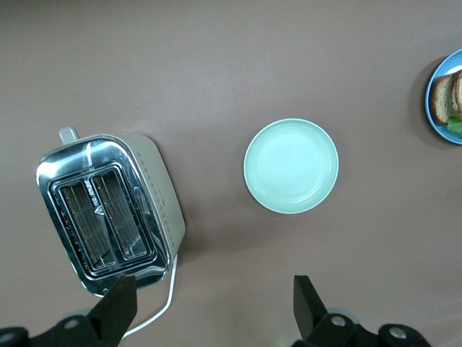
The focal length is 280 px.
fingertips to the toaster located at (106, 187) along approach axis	27.0cm
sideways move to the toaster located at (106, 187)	Left by 18.7cm
